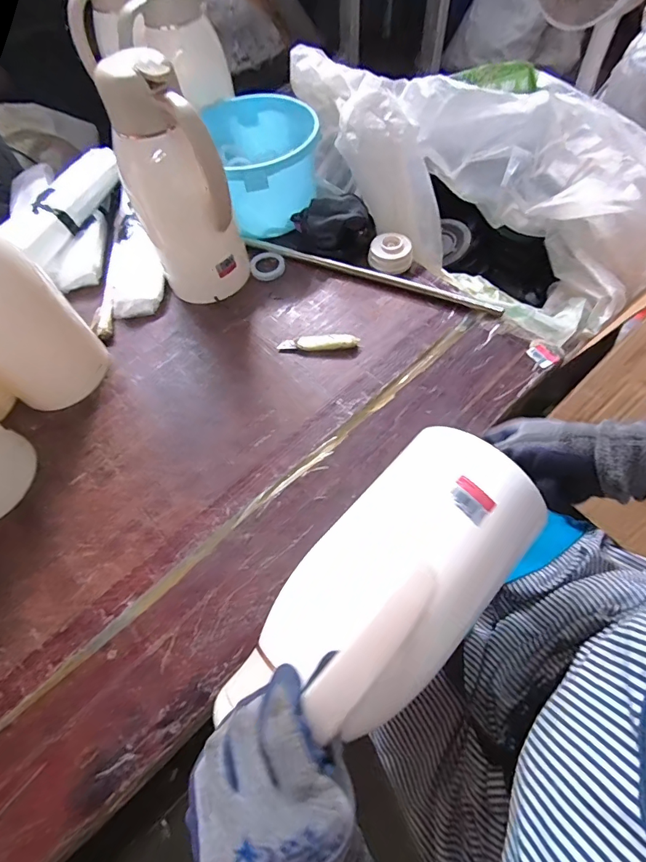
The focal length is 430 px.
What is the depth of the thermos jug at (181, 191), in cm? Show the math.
Edges: (119, 50), (227, 299)
True size across the view: about 35.7 cm
Size in pixels = sqrt((227 - 119)^2 + (299 - 50)^2) = 271 px
Distance = focal length * true size / size in pixels = 430 * 35.7 / 271 = 56.6 cm
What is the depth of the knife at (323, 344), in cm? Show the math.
Edges: (277, 346), (359, 341)
True size across the view: about 11.6 cm
Size in pixels = sqrt((359 - 277)^2 + (346 - 341)^2) = 82 px
Distance = focal length * true size / size in pixels = 430 * 11.6 / 82 = 60.8 cm
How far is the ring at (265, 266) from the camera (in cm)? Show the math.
Edges: (249, 266), (285, 266)
True size across the view: about 5.9 cm
Size in pixels = 285 - 249 = 36 px
Distance = focal length * true size / size in pixels = 430 * 5.9 / 36 = 70.5 cm
